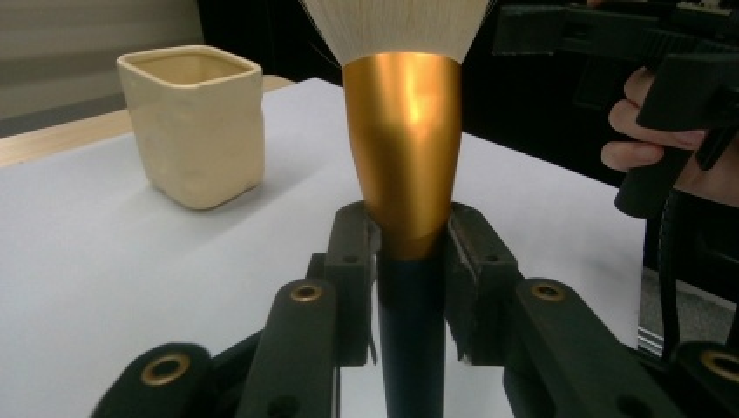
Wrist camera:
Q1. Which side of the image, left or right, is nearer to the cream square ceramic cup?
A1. left

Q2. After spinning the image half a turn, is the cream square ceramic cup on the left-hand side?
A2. no

